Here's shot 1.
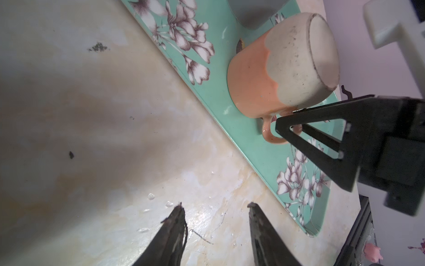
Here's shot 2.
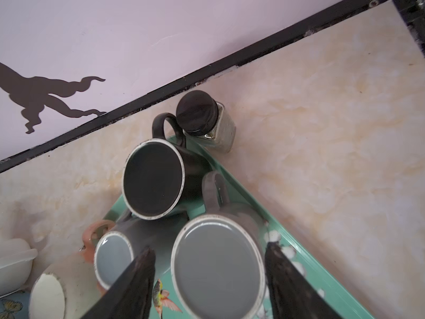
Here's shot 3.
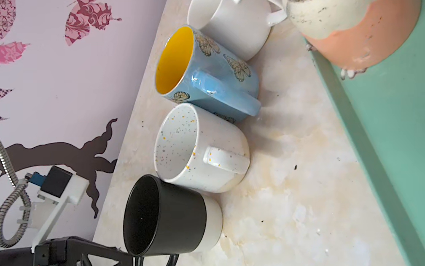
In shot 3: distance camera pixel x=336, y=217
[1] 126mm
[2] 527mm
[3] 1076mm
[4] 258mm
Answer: [4] 258mm
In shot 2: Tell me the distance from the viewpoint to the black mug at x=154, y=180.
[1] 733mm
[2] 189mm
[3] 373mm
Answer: [2] 189mm
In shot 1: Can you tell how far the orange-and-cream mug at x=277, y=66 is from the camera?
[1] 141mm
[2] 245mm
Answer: [1] 141mm
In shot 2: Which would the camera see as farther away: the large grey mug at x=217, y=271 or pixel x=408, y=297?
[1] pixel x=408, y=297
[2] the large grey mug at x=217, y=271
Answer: [1] pixel x=408, y=297
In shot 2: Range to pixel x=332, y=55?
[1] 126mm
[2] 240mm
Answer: [2] 240mm
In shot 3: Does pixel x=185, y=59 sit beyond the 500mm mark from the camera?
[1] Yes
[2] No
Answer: [2] No
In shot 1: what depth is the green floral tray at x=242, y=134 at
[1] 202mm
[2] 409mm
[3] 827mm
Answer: [1] 202mm
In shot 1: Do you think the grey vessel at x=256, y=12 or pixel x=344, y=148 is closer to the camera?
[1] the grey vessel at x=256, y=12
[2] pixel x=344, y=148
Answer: [2] pixel x=344, y=148
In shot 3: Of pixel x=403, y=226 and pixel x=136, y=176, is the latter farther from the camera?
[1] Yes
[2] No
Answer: [1] Yes
